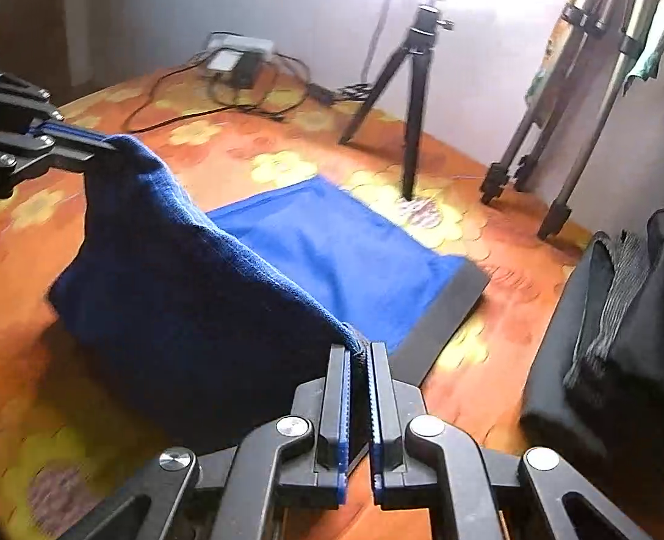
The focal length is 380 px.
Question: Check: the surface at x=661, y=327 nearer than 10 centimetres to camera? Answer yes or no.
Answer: no

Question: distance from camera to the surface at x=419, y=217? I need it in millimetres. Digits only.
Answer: 385

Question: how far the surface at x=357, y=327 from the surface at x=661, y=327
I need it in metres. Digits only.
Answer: 0.209

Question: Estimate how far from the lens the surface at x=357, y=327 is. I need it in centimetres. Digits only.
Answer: 26.4

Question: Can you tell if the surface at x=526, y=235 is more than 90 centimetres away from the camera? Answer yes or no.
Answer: no

